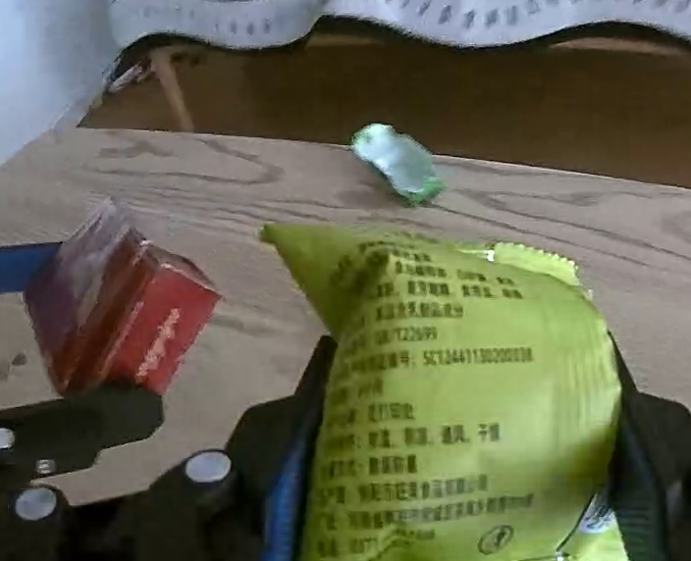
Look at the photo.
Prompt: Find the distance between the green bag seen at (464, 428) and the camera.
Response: 8.8 cm.

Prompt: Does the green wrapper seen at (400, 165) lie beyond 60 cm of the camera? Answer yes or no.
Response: No.

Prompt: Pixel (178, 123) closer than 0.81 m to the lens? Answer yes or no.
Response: No.

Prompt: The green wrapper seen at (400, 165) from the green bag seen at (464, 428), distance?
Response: 36.9 cm.

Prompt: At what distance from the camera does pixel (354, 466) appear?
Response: 8.7 cm.

